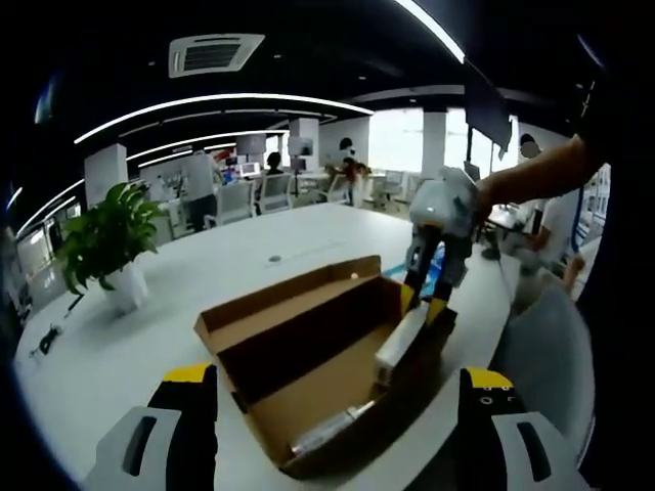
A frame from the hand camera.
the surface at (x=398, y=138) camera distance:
436 cm
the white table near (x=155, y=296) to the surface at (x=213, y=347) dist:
42 cm
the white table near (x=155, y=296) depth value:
44 cm
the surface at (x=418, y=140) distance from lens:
408 cm
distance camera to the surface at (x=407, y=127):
408 cm
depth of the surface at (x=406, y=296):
29 cm
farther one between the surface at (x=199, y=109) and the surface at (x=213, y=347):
the surface at (x=199, y=109)
